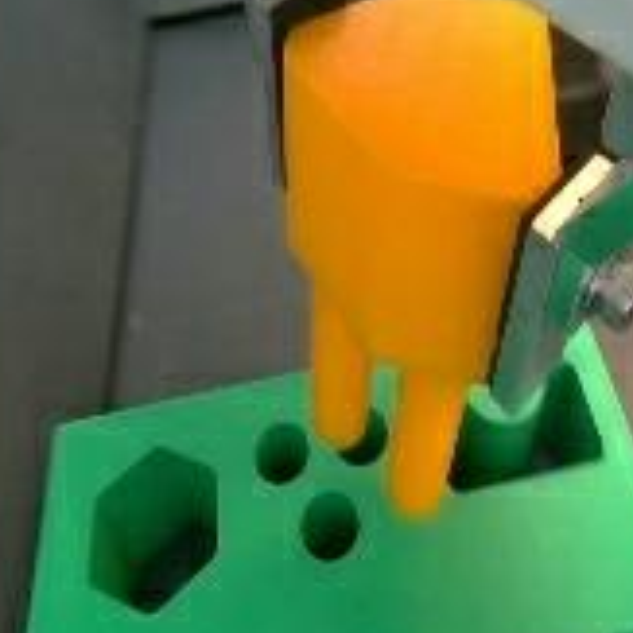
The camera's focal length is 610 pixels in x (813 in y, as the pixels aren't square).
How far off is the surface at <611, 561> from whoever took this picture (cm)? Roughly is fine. 20 centimetres.
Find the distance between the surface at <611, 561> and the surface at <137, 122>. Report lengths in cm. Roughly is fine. 38 centimetres.
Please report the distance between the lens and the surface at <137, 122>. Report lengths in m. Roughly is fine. 0.45 metres.
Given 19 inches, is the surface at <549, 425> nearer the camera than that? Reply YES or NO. YES.
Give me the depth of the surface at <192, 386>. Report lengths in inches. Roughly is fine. 13 inches.
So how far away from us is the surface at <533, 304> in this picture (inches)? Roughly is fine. 4 inches.
